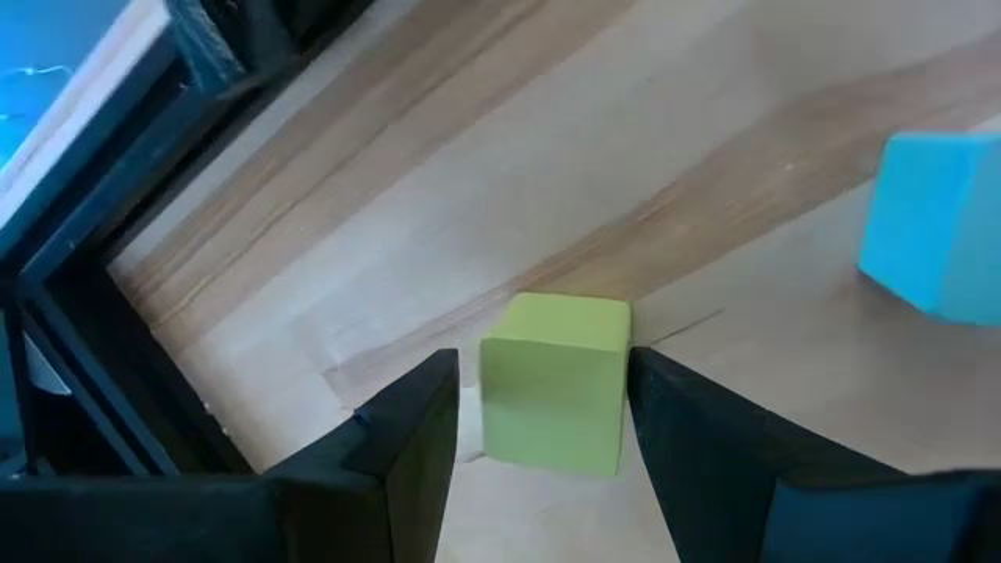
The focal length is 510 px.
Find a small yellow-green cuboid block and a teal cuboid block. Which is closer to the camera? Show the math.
Small yellow-green cuboid block: pixel (557, 380), depth ≈ 10.4 cm
Teal cuboid block: pixel (936, 224), depth ≈ 8.1 cm
Depths: 8.1 < 10.4
Closer to the camera: teal cuboid block
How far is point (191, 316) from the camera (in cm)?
16.1
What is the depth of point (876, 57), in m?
0.10
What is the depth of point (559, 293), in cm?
12.7
